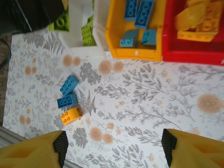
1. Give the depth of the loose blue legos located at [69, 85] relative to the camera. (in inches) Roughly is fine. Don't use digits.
seventeen inches
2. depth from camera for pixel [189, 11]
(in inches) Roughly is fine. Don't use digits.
nine inches
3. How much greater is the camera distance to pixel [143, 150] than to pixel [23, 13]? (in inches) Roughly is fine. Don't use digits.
seven inches
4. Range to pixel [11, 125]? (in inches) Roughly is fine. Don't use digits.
twenty-three inches
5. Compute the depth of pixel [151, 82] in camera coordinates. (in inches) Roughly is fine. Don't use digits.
thirteen inches
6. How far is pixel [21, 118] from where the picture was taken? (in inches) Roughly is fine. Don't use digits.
twenty-two inches
